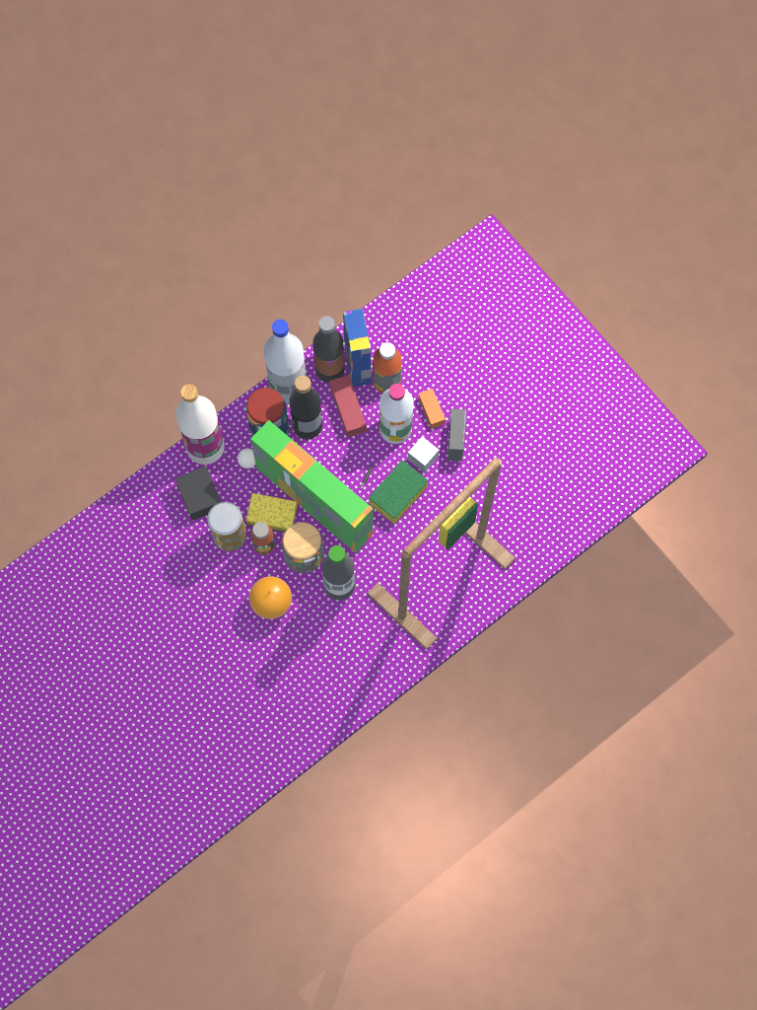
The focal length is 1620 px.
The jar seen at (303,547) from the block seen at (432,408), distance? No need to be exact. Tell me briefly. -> Looks like 0.4 meters.
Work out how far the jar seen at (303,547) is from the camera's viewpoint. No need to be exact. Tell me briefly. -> 3.1 meters or so.
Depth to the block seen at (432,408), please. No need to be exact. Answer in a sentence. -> It's roughly 3.2 meters from the lens.
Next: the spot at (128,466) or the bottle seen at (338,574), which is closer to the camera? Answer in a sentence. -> The nearer one is the bottle seen at (338,574).
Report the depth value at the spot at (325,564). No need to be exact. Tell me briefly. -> Approximately 3.0 meters.
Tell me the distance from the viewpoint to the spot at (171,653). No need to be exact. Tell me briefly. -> Close to 3.1 meters.
